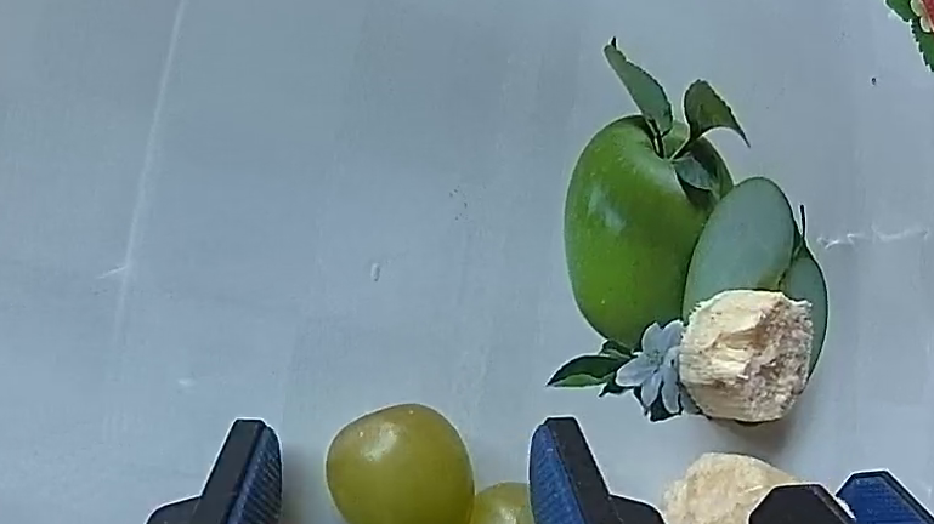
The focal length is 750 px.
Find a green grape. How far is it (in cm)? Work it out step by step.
Pixel: (395, 467)
Opposite edges: (337, 506), (469, 461)
Apparent size = √((469 - 337)² + (506 - 461)²) = 139 px
Real size ≈ 2.3 cm
Distance = focal length · real size / apparent size = 750 · 2.3 / 139 = 12.4 cm
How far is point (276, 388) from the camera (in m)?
0.126
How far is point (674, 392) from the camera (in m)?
0.156
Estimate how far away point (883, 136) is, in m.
0.201
